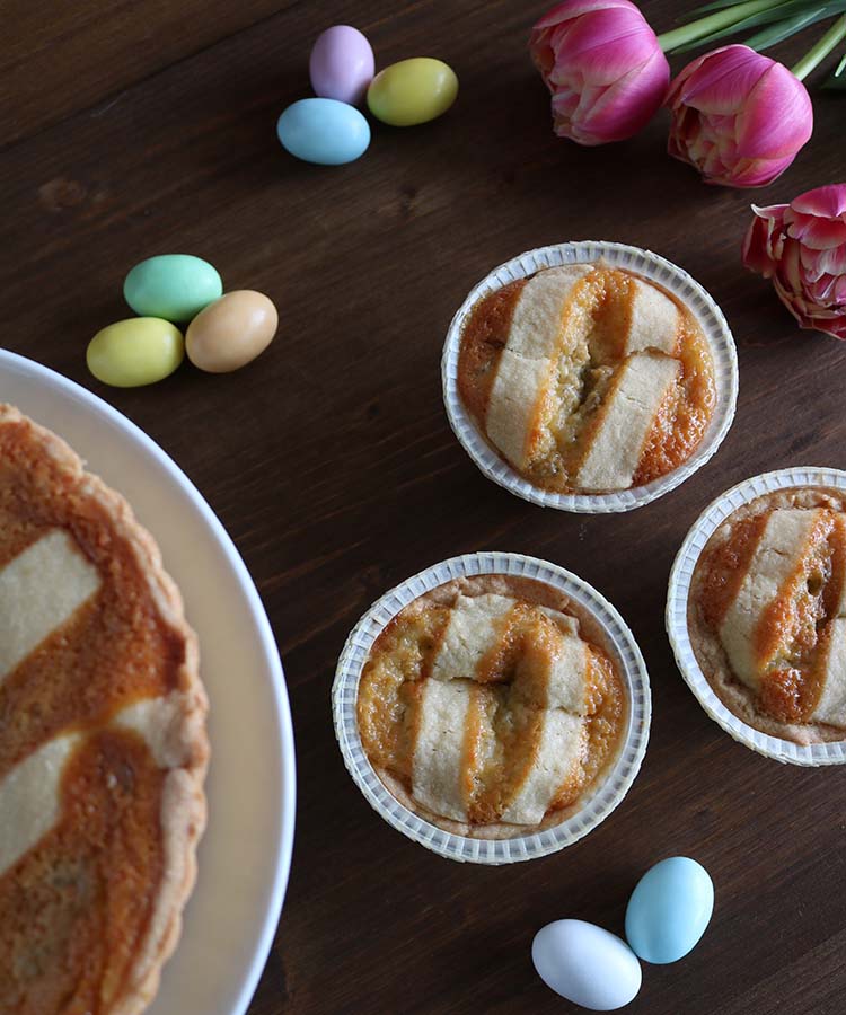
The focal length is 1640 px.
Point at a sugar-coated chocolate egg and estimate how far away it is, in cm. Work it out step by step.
Position in the image: (587, 964)
Edges: (535, 936), (636, 993)
Size in the image = √((636 − 535)² + (993 − 936)²) = 116 px
Real size ≈ 3.2 cm
Distance = focal length × real size ÷ size in the image = 1640 × 3.2 ÷ 116 = 45.2 cm
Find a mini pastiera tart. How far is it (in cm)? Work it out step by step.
Position in the image: (492, 705)
Edges: (359, 718), (625, 694)
Size in the image = √((625 − 359)² + (718 − 694)²) = 267 px
Real size ≈ 7.2 cm
Distance = focal length × real size ÷ size in the image = 1640 × 7.2 ÷ 267 = 44.2 cm
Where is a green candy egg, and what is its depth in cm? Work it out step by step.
Position in the image: (172, 287)
Edges: (123, 290), (222, 283)
Size in the image = √((222 − 123)² + (290 − 283)²) = 99 px
Real size ≈ 2.8 cm
Distance = focal length × real size ÷ size in the image = 1640 × 2.8 ÷ 99 = 46.4 cm
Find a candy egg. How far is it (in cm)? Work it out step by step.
Position in the image: (669, 910)
Edges: (645, 961), (692, 859)
Size in the image = √((692 − 645)² + (961 − 859)²) = 112 px
Real size ≈ 3.1 cm
Distance = focal length × real size ÷ size in the image = 1640 × 3.1 ÷ 112 = 45.4 cm
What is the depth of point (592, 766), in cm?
44.3
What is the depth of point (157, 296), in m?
0.457
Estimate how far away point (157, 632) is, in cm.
39.1
